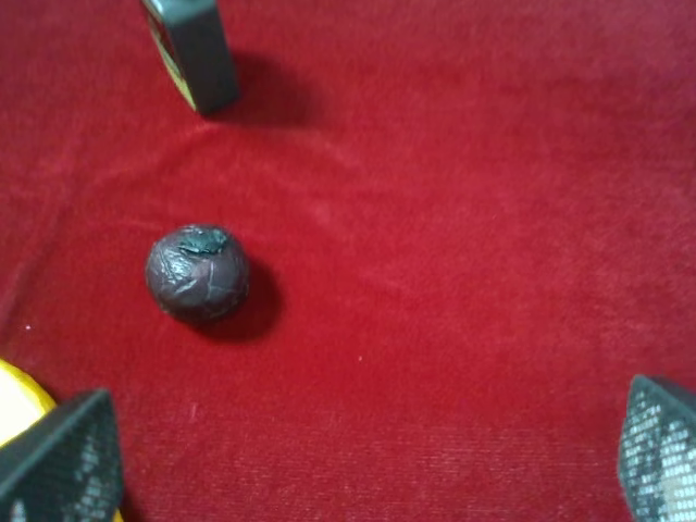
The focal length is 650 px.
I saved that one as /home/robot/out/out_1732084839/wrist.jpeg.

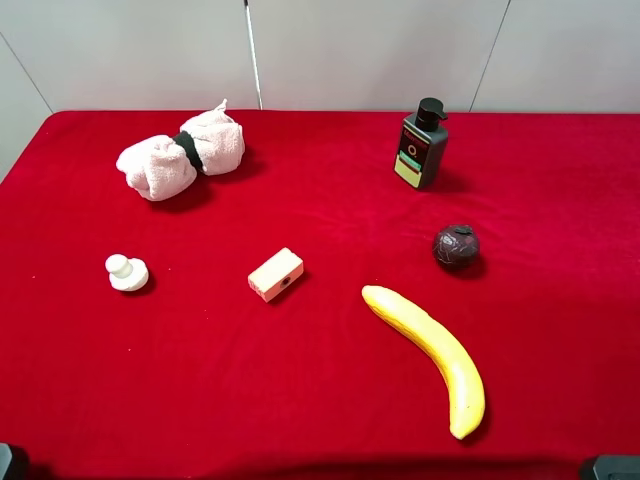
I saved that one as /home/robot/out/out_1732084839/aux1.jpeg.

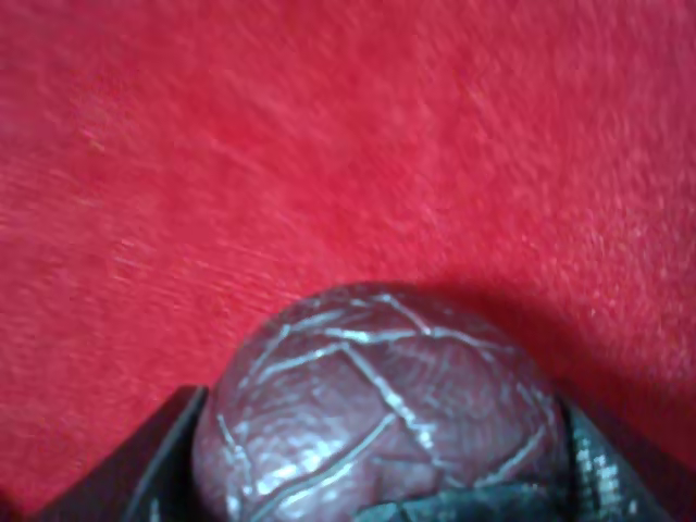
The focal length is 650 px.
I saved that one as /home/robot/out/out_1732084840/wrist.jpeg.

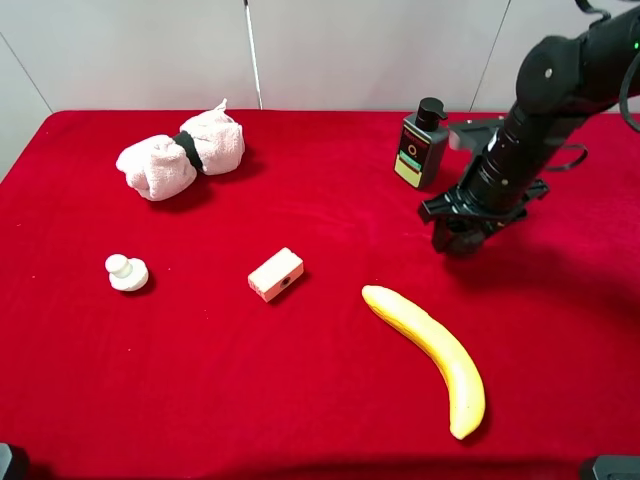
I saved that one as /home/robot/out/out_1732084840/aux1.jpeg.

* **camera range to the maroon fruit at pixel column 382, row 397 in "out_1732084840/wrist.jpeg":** 8.3 centimeters
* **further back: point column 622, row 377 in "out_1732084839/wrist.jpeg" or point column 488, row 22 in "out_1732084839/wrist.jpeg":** point column 488, row 22 in "out_1732084839/wrist.jpeg"
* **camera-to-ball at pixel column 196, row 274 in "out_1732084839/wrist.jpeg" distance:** 36.2 centimeters
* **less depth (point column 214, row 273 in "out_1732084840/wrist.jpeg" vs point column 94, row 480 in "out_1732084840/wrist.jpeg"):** point column 94, row 480 in "out_1732084840/wrist.jpeg"
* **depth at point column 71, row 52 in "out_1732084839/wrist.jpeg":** 48.7 centimeters
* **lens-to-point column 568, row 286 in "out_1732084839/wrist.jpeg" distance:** 41.3 centimeters
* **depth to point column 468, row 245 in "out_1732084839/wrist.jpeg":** 42.5 centimeters
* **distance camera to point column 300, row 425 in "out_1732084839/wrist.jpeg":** 38.1 centimeters
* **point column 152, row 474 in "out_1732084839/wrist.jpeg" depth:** 37.1 centimeters
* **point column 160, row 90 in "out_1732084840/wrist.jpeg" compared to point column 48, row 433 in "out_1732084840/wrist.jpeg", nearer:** point column 160, row 90 in "out_1732084840/wrist.jpeg"
